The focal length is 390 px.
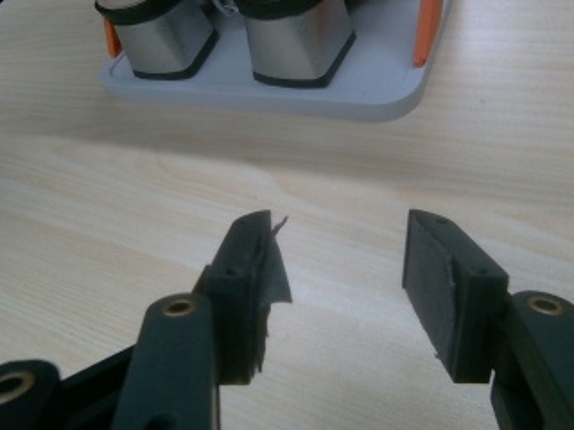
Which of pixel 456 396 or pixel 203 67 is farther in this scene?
pixel 203 67

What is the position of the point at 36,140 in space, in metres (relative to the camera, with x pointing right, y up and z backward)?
(-0.184, 0.055, -0.294)

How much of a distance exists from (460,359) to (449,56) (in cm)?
19.9

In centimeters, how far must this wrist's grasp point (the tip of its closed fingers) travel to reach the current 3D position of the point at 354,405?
7.0

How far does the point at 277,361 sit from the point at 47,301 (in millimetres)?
133

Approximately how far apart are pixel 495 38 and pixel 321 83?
10.4cm

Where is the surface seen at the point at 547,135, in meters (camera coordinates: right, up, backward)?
(0.121, 0.037, -0.175)

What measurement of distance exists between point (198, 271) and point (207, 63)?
153mm

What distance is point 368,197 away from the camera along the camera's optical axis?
0.609 ft

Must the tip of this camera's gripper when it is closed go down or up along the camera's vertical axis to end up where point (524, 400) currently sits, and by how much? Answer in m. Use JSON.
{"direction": "down", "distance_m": 0.024}

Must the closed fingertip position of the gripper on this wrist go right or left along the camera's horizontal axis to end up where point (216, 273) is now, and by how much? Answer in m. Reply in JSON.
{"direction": "left", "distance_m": 0.027}

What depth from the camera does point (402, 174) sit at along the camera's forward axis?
18.7 centimetres

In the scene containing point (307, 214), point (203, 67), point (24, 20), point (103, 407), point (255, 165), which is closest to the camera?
point (103, 407)

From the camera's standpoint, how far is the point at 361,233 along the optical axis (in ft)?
0.580

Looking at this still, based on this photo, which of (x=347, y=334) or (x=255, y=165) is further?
(x=255, y=165)

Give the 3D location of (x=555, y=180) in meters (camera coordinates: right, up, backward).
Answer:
(0.116, 0.015, -0.163)

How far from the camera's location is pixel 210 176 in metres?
0.223

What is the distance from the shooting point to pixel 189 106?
263 millimetres

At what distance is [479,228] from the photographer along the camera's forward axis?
0.529ft

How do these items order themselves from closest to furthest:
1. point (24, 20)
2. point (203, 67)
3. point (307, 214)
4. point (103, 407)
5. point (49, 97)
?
point (103, 407) < point (307, 214) < point (203, 67) < point (49, 97) < point (24, 20)

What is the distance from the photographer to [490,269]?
7.0 centimetres

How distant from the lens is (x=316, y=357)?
154 millimetres

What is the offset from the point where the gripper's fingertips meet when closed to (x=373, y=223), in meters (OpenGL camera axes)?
(0.026, 0.003, -0.065)

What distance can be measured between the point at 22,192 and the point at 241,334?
0.843 ft

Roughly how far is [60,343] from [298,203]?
0.442ft

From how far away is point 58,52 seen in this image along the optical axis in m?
0.362

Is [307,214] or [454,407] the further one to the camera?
[307,214]
